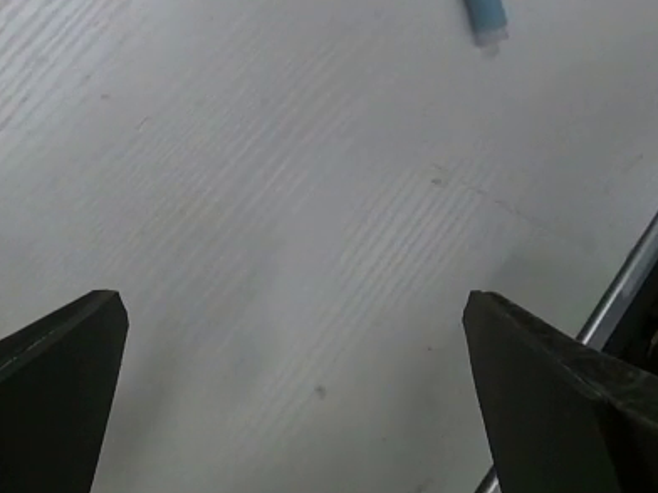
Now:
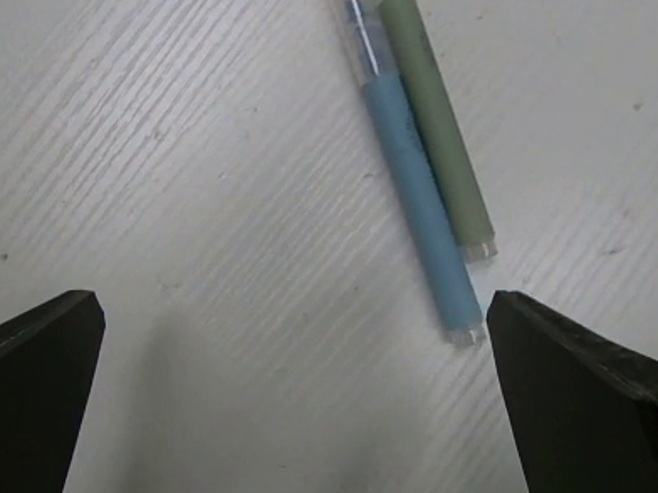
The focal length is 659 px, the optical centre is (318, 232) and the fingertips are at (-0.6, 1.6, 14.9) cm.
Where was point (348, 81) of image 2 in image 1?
out of view
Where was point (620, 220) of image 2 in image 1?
out of view
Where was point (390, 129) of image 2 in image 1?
out of view
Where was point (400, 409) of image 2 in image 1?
[441, 91]
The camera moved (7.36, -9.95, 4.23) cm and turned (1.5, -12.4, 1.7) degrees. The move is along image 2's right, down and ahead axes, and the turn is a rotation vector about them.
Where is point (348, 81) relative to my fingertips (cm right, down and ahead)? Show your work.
Match in image 1: out of view, so can't triangulate
Depth by eye ≈ 19.5 cm
Right of the camera = (x − centre x) × depth / focal length = (348 − 318) × 19.5 / 659 = 0.9 cm
Down from the camera = (y − centre y) × depth / focal length = (81 − 232) × 19.5 / 659 = -4.5 cm
From the fingertips = (right, down, depth) − fingertips = (0.9, -4.5, 19.5) − (-0.6, 1.6, 14.9) = (1.5, -6.1, 4.6) cm
Is that point where the fingertips would close? no
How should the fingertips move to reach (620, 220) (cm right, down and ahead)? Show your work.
Match in image 1: out of view, so can't triangulate
Depth by eye ≈ 19.8 cm
Right of the camera = (x − centre x) × depth / focal length = (620 − 318) × 19.8 / 659 = 9.1 cm
Down from the camera = (y − centre y) × depth / focal length = (220 − 232) × 19.8 / 659 = -0.4 cm
From the fingertips = (right, down, depth) − fingertips = (9.1, -0.4, 19.8) − (-0.6, 1.6, 14.9) = (9.7, -2.0, 4.9) cm
Is that point where the fingertips would close? no
